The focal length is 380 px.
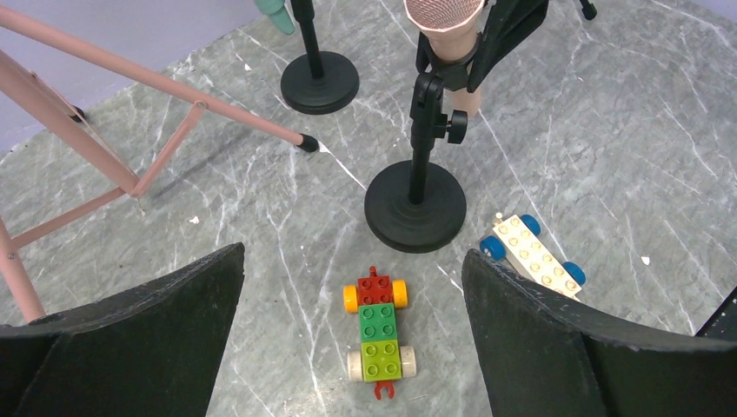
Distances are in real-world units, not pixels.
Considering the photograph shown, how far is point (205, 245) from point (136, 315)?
14.68 inches

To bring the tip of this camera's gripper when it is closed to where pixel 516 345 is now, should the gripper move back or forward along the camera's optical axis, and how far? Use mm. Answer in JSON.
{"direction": "back", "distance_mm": 53}

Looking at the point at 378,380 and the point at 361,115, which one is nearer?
the point at 378,380

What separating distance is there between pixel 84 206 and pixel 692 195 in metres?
0.66

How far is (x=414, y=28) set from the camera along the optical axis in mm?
579

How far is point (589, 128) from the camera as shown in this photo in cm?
47.6

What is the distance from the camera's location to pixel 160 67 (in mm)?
567

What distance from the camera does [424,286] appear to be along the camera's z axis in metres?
0.39

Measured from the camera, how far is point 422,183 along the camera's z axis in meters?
0.39

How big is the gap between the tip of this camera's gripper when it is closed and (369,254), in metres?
0.27

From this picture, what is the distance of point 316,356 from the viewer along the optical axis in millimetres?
367

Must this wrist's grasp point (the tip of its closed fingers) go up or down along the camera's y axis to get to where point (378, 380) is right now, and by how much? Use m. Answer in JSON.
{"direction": "down", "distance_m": 0.134}

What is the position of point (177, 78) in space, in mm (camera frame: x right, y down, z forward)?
(-282, -197, 554)

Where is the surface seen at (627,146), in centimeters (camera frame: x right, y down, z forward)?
(32.3, -8.0, 46.1)

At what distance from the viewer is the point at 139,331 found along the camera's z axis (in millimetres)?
81

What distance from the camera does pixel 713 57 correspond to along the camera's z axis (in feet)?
1.71

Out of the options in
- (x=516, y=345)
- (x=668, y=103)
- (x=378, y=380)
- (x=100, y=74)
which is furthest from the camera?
(x=100, y=74)

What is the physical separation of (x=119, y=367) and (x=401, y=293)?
30.7cm

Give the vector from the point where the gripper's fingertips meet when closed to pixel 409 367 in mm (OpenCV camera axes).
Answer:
(44, 123, 187)

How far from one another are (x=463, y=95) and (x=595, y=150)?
24.6 centimetres

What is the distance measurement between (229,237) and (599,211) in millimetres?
423

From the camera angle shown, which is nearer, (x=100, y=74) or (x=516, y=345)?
(x=516, y=345)

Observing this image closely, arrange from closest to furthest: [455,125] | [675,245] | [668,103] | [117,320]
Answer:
[117,320]
[455,125]
[675,245]
[668,103]

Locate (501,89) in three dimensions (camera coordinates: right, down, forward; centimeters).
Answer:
(18.5, -16.6, 51.3)

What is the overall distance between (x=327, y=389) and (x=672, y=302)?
0.35 meters

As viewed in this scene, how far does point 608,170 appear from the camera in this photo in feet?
1.47

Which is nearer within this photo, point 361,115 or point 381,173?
point 381,173
